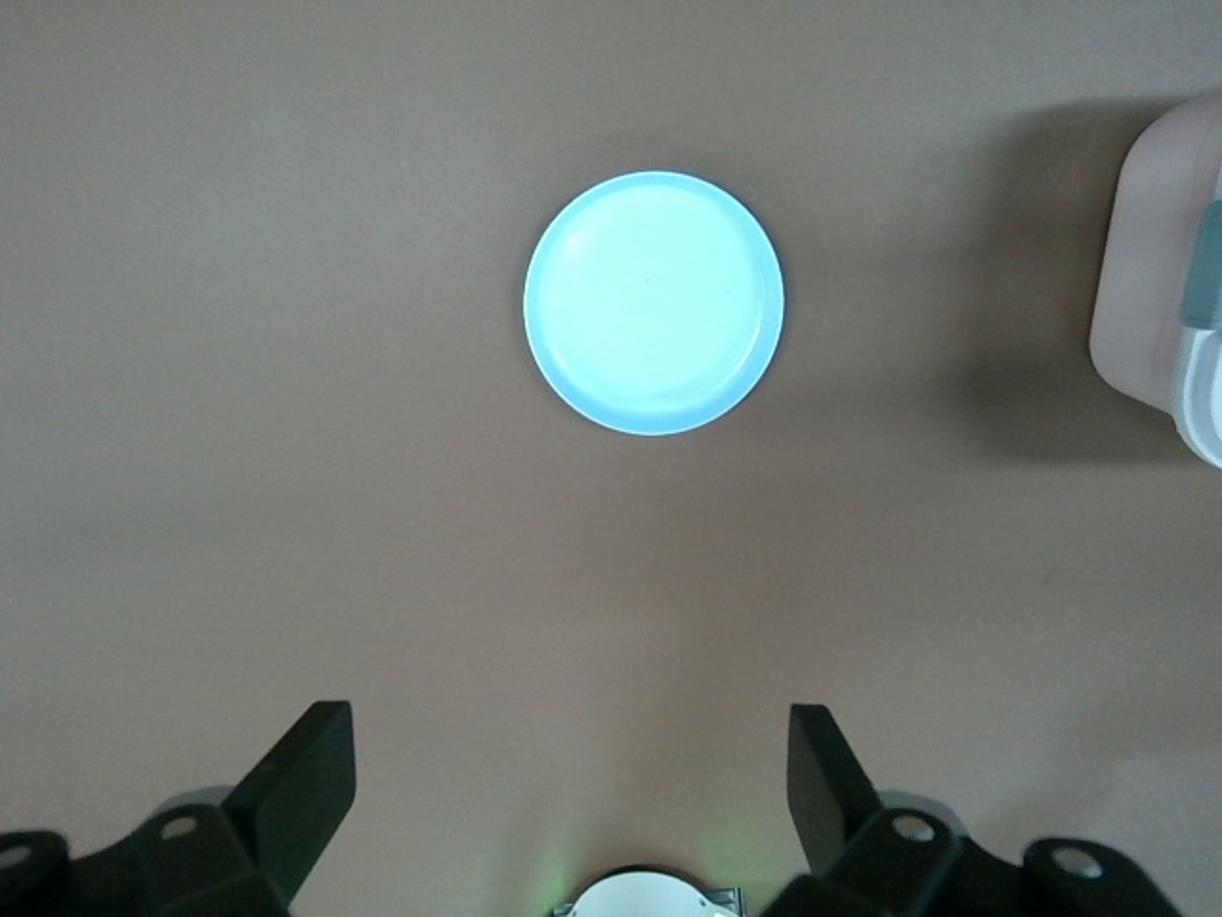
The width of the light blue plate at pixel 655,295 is 18 cm.
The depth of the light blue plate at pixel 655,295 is 54 cm.
